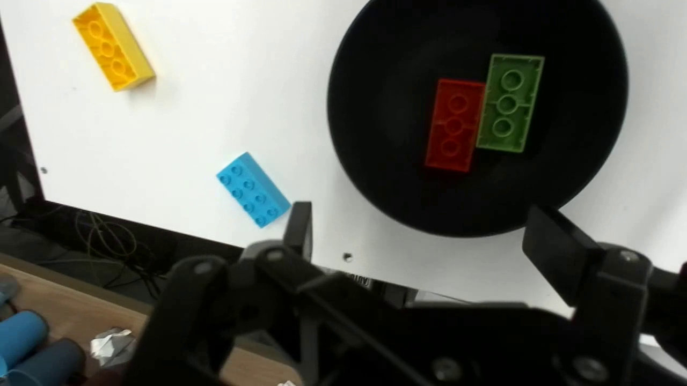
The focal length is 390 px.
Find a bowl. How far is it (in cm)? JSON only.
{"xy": [386, 161], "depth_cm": 29.8}
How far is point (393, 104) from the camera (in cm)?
30.0
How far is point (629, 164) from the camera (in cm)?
28.8
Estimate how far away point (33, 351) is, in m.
0.67
